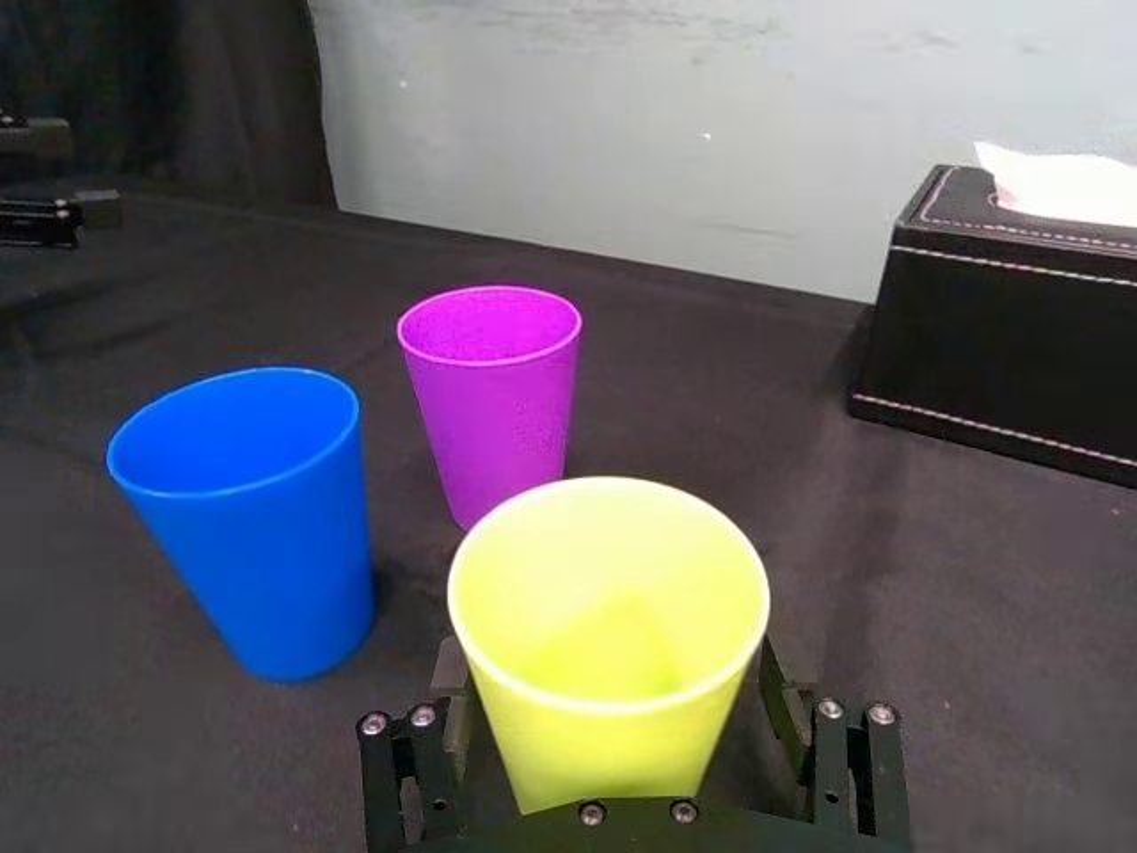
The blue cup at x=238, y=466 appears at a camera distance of 22.1 cm.
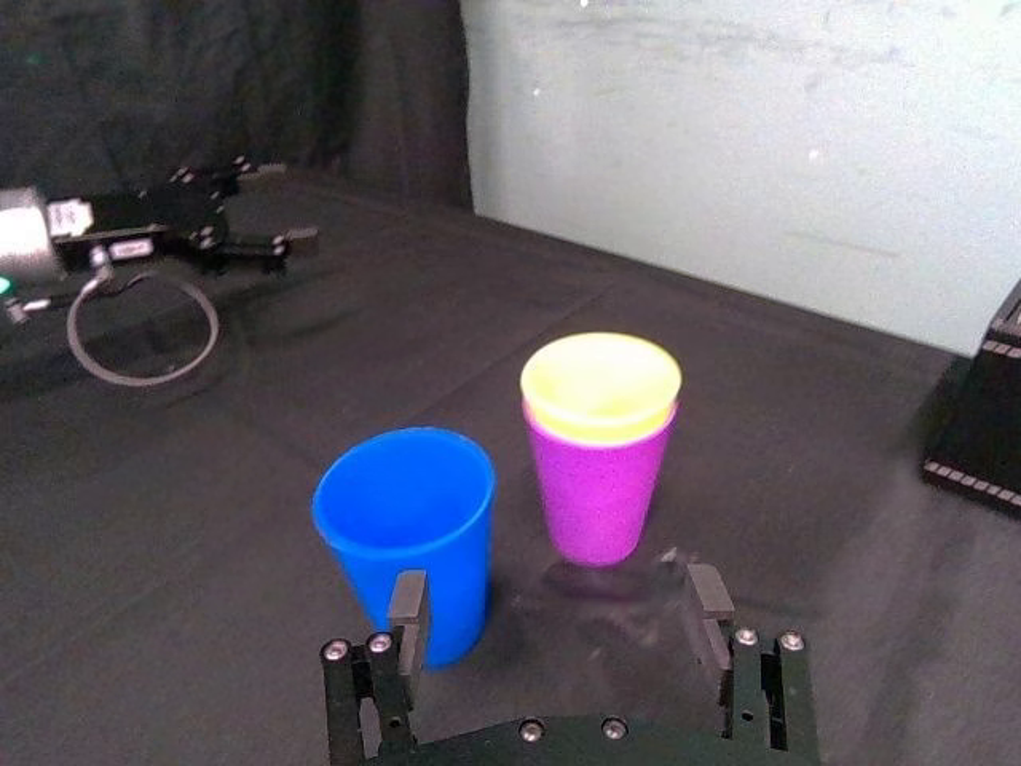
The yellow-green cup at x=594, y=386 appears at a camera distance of 25.6 cm.
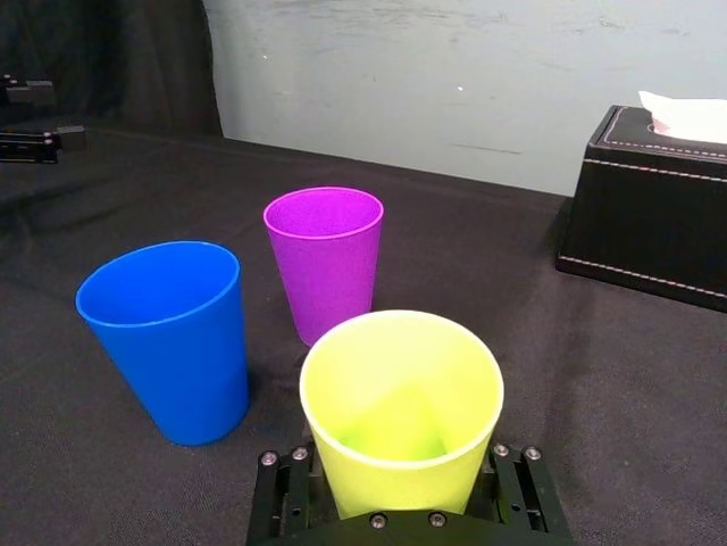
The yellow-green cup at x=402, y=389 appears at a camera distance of 16.7 cm.
